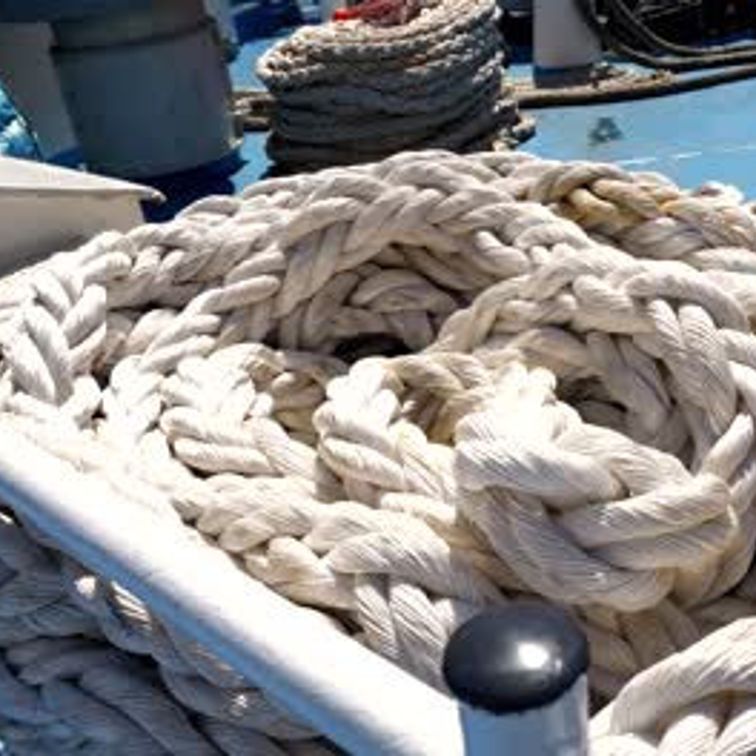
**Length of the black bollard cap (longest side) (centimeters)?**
7.5

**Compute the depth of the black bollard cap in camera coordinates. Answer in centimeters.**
90.7

